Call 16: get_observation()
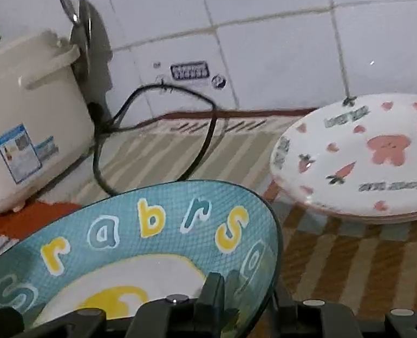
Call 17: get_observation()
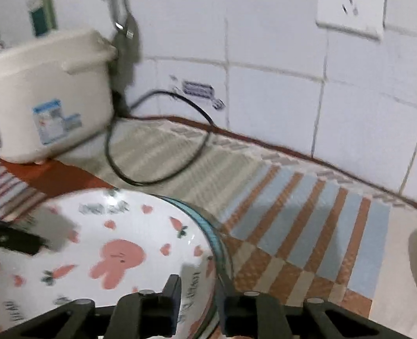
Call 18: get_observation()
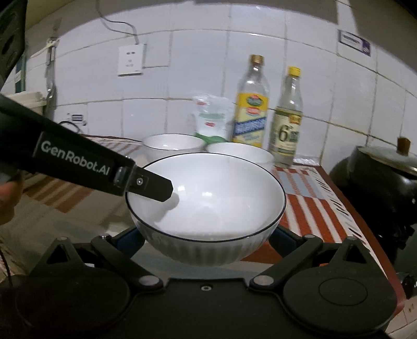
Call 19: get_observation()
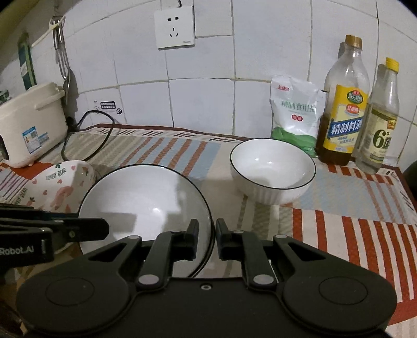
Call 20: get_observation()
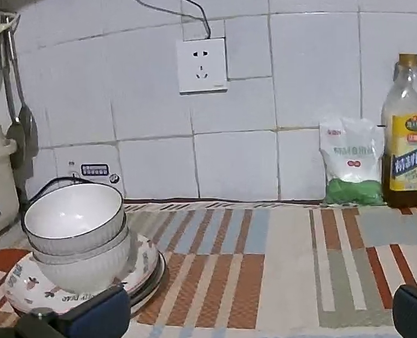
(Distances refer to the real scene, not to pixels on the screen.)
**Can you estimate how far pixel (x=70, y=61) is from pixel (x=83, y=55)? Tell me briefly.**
About 3.3 cm apart.

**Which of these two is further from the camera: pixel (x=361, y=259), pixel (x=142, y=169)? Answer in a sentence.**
Pixel (x=142, y=169) sits farther back.

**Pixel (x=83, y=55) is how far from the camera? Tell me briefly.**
Close to 74.1 cm.

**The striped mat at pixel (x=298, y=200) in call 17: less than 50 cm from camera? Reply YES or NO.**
YES

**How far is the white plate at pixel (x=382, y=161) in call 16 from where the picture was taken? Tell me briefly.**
34.4 cm, roughly.

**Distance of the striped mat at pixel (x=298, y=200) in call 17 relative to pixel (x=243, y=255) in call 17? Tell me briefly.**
About 11.6 cm, straight-line.

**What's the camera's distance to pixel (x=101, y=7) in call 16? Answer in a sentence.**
It's 55.6 cm away.

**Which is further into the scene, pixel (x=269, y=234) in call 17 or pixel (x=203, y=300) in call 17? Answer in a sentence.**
Pixel (x=269, y=234) in call 17 is the more distant one.

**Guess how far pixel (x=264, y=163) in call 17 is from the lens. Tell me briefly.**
42.1 cm, roughly.

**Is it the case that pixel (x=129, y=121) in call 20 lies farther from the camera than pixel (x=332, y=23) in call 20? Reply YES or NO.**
YES

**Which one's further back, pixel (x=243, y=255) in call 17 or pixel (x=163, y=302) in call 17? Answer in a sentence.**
Pixel (x=243, y=255) in call 17, it's more distant.

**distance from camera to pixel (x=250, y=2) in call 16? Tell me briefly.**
44.5 cm from the camera.

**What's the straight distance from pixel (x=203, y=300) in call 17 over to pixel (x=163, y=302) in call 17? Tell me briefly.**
Roughly 10.5 cm in a straight line.

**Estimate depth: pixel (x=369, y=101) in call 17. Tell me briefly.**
Estimated at 34.7 cm.

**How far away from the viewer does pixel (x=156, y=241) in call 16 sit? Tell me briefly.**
Close to 23.0 cm.

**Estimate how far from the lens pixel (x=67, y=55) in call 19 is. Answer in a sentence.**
I'd estimate 39.7 cm.

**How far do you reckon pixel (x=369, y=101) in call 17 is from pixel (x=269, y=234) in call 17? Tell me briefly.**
approx 23.0 cm

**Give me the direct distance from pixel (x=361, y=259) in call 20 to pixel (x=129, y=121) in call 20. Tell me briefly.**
Close to 48.6 cm.

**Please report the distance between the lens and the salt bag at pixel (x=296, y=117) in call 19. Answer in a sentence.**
The salt bag at pixel (x=296, y=117) in call 19 sits about 33.4 cm away.

